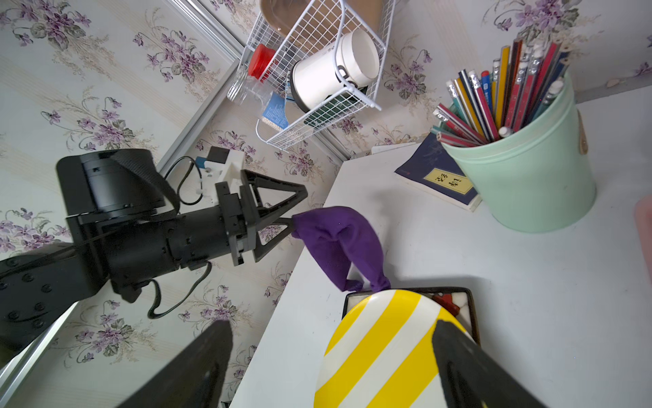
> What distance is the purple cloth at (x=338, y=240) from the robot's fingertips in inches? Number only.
10.4
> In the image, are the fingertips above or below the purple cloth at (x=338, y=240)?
Below
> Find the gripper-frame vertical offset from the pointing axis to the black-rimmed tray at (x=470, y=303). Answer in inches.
down 5.1
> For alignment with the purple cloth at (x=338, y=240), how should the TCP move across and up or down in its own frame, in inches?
right 0.6; down 4.8
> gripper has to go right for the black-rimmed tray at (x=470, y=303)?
Yes
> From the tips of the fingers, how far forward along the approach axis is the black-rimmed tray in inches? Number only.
5.1
